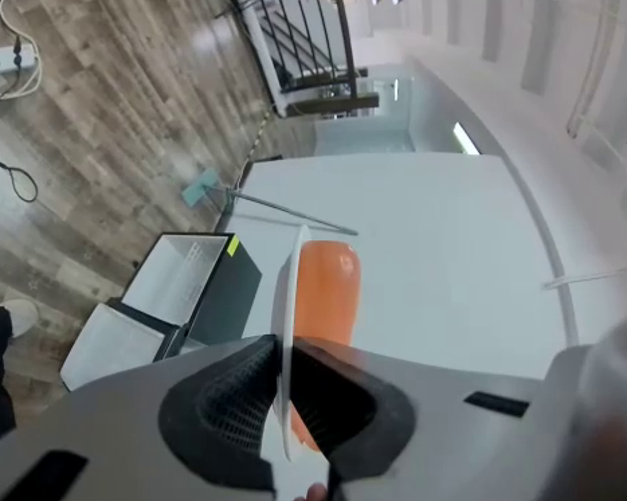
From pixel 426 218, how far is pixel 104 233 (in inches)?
61.76

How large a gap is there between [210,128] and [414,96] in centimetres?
469.4

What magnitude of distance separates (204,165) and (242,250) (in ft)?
2.479

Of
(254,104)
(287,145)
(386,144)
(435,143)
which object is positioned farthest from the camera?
(386,144)

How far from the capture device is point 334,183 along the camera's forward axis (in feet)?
4.321

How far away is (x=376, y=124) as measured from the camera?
4.432 m

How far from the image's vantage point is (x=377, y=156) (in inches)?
54.94

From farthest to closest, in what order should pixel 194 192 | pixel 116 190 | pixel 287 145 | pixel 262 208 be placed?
pixel 287 145, pixel 262 208, pixel 194 192, pixel 116 190

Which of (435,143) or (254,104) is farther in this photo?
(435,143)

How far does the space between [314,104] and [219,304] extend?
247.9 cm

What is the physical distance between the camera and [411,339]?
0.814 m

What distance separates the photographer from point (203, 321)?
58.8cm

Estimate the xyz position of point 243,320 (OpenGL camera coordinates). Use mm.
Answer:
(-303, -316, -844)

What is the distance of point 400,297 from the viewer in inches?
35.75

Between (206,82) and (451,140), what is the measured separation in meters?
4.261

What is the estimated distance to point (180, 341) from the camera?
491mm

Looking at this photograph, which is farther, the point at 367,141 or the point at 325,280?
the point at 367,141

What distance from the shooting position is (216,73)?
1092 millimetres

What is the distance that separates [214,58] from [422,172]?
5.655ft

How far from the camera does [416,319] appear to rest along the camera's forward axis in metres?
0.851

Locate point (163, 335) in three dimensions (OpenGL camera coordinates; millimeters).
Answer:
(-425, -256, -468)

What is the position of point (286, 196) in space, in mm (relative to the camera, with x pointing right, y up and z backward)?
(-175, 362, -1320)

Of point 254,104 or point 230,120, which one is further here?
point 254,104
